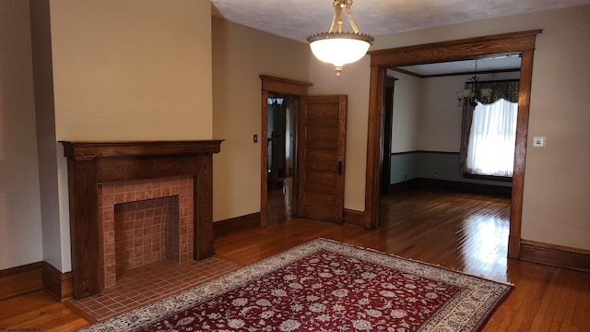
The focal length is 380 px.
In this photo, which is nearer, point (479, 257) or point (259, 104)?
point (479, 257)

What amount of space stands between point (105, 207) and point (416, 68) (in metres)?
7.08

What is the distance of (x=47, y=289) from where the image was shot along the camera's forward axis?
10.8 feet

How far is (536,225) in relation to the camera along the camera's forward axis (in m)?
4.23

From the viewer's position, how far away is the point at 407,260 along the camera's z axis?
4.14 metres

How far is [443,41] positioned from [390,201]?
3.69 m

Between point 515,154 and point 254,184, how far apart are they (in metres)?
3.31

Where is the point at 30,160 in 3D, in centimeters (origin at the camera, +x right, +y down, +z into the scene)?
(-227, -4, 324)

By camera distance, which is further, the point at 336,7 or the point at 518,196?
the point at 518,196

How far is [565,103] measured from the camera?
13.1ft

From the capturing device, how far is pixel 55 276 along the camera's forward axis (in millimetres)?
3162

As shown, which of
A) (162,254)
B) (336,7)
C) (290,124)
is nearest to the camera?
(336,7)

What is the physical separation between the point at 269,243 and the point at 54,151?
8.43 ft

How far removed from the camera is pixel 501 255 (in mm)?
4391

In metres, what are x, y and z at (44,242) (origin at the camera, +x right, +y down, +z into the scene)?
(-2.20, 0.67, 3.32)

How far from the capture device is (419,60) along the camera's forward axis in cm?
501

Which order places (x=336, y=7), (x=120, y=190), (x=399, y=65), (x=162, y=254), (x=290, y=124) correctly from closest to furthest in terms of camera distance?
1. (x=336, y=7)
2. (x=120, y=190)
3. (x=162, y=254)
4. (x=399, y=65)
5. (x=290, y=124)

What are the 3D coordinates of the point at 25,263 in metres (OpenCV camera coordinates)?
(-2.33, 0.84, 3.25)

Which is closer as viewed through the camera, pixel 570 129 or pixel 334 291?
pixel 334 291

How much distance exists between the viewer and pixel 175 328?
8.70 feet

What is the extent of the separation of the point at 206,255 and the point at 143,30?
2.35 m

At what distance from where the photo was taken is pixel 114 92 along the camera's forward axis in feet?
10.9

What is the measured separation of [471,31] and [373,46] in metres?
1.31
